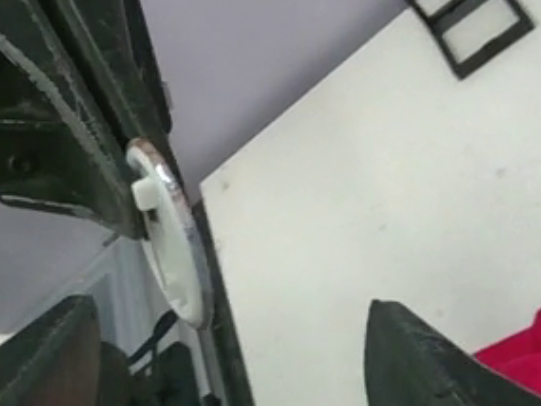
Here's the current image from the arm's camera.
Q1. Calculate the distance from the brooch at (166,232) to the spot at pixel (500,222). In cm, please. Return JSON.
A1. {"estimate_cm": 41.7}

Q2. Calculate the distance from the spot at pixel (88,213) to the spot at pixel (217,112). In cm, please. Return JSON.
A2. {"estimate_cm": 59.3}

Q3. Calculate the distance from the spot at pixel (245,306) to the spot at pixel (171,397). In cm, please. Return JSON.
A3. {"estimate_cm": 9.5}

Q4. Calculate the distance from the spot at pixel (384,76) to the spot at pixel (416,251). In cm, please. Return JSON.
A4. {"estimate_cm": 18.6}

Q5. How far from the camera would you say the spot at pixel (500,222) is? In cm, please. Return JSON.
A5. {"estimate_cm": 55.5}

